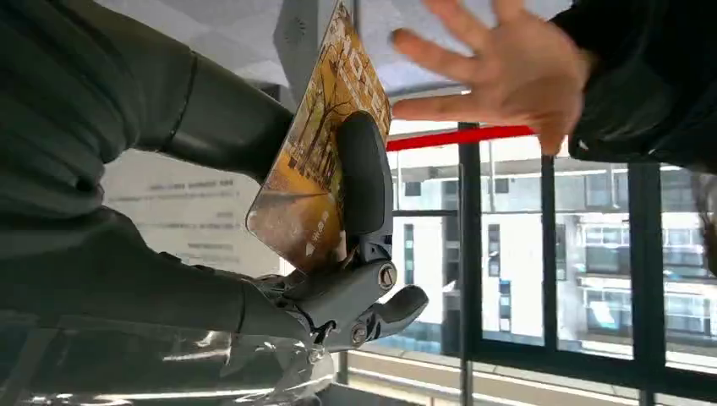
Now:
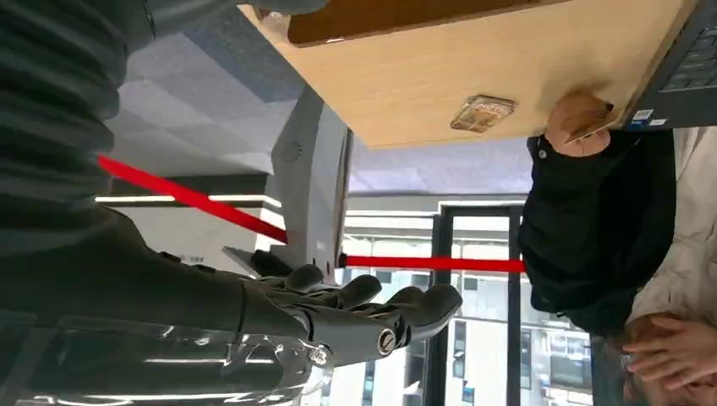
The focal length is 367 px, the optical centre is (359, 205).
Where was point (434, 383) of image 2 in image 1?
[470, 285]
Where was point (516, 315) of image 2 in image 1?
[550, 210]
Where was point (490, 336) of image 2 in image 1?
[525, 236]
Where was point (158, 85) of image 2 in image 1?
out of view
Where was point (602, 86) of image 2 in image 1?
out of view
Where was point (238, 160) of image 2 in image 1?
[250, 77]
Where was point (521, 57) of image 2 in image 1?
out of view
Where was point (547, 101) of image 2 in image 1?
out of view
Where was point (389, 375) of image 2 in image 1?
[424, 277]
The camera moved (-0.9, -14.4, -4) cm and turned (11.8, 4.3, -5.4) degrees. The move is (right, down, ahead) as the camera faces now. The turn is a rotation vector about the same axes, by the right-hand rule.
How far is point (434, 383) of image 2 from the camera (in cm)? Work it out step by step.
In image 1: (470, 285)
Lens distortion: small
With the camera's turn undone = (470, 285) rotated by (-11.8, -4.3, 5.4) degrees = (435, 376)
Shift in y = 376 - 383 = -7 px, too small to triangulate
Depth: about 348.6 cm
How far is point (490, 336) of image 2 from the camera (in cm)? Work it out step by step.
In image 1: (525, 236)
Lens distortion: small
With the camera's turn undone = (525, 236) rotated by (-11.8, -4.3, 5.4) degrees = (492, 327)
Shift in y = 327 - 336 = -9 px, too small to triangulate
Depth: about 352.5 cm
